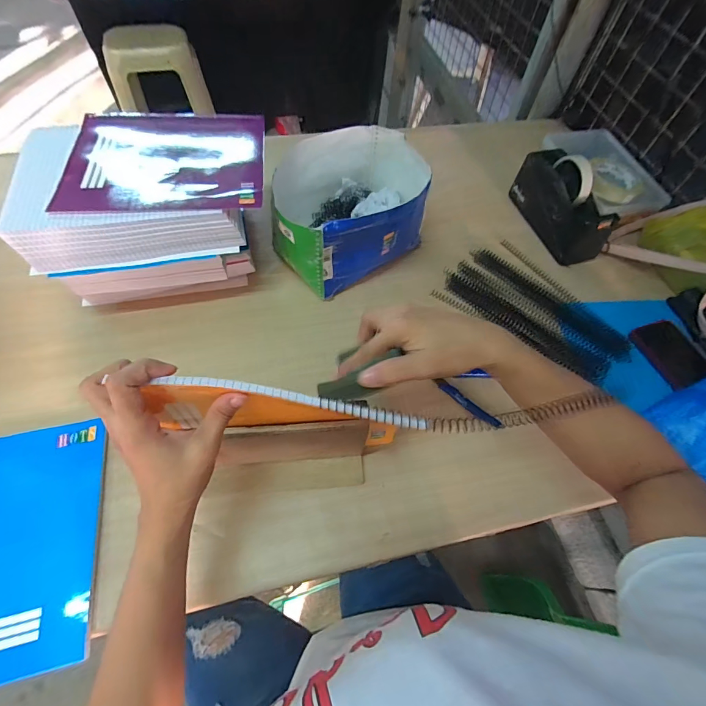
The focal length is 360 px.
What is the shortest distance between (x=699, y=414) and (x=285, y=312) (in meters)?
0.60

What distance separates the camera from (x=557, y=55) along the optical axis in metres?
0.89

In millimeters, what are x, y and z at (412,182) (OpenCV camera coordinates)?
(111, -318, 676)

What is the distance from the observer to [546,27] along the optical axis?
0.90 metres

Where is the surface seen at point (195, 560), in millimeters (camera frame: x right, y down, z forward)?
(-180, 238, 415)

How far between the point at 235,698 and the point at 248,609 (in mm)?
106

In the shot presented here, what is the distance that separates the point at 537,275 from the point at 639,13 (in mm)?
644

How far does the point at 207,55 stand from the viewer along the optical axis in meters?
2.16

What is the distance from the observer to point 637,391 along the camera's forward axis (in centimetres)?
52.6

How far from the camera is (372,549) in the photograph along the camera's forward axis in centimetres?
43.3

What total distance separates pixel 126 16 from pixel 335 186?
2.02 m

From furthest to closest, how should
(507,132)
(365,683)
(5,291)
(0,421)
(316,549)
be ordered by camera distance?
(507,132) > (5,291) > (0,421) > (316,549) > (365,683)

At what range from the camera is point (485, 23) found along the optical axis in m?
1.20

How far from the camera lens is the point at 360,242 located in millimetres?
532

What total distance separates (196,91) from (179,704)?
237.4 centimetres

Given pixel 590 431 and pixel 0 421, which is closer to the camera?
pixel 590 431

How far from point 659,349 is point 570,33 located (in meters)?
0.77

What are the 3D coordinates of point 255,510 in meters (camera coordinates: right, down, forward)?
(-0.120, 0.194, 0.446)

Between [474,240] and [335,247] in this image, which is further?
[474,240]

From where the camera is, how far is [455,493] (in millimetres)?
492

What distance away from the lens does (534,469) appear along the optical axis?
0.48 metres

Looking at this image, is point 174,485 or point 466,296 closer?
point 174,485

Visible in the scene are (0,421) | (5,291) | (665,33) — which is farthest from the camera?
(665,33)
